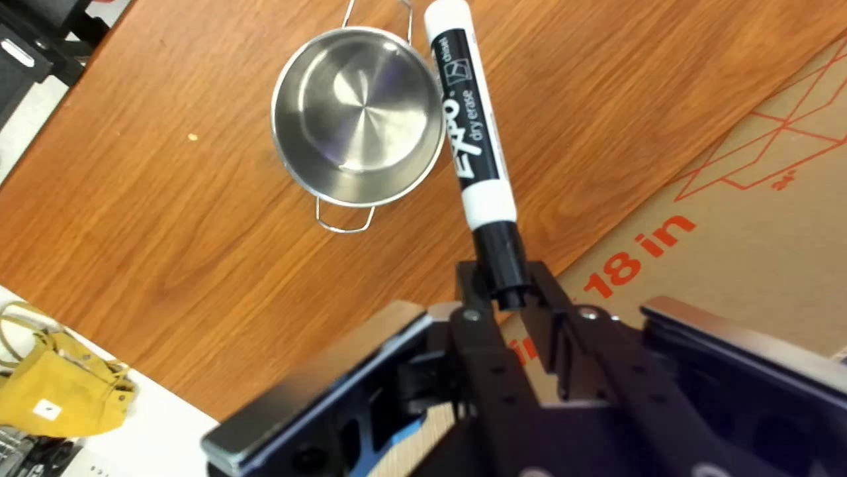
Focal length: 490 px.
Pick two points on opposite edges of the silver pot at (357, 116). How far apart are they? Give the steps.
Real span ~ 9.6 cm
Opposite edges: (328, 31), (386, 203)
Apparent span = sqrt((386 - 328)**2 + (203 - 31)**2) = 182 px
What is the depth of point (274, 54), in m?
0.31
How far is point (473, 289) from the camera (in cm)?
15.2
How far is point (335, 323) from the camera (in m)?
0.38
